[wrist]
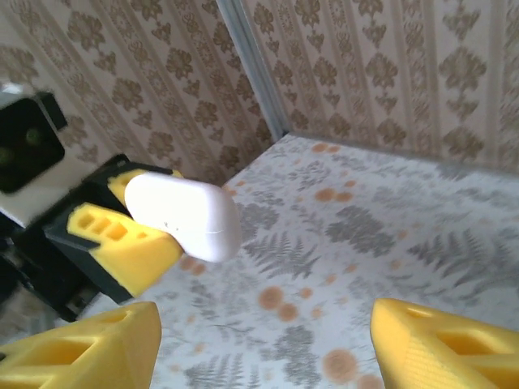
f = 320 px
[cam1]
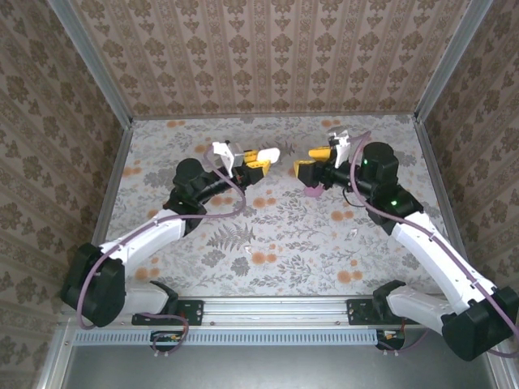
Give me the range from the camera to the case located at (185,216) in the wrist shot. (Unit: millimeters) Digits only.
141
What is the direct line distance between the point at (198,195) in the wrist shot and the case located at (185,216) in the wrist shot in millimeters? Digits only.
11
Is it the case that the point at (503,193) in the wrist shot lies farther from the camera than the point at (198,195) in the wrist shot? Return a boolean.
true
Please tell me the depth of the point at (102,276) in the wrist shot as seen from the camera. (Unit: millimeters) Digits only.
163
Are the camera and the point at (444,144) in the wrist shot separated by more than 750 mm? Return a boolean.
false
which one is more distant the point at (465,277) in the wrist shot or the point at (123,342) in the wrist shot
point at (465,277) in the wrist shot
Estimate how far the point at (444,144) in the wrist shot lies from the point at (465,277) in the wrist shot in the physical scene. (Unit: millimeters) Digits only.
287
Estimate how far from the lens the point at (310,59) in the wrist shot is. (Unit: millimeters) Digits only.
707
